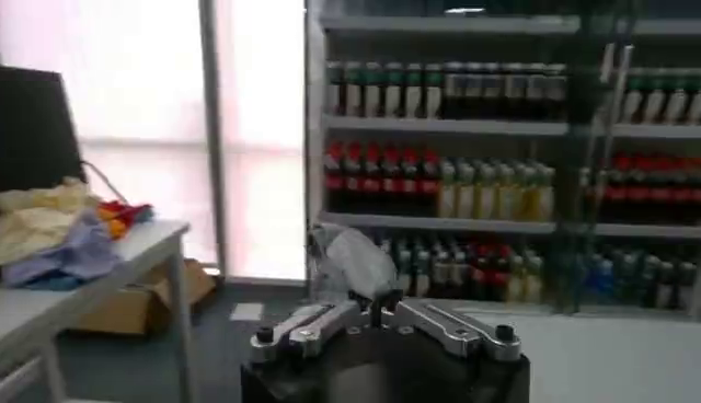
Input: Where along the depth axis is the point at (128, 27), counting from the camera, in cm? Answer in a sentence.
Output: The camera sees the point at (128, 27) at a depth of 187.2cm.
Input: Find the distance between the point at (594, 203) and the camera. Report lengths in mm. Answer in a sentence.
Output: The distance between the lens and the point at (594, 203) is 1186mm.
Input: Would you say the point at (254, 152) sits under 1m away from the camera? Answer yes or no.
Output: No
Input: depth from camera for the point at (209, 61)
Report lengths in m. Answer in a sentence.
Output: Looking through the camera, the point at (209, 61) is about 1.855m away.
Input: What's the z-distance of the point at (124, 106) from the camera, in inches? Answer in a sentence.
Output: The camera is separated from the point at (124, 106) by 77.8in.
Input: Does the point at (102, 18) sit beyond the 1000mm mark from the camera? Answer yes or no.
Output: Yes
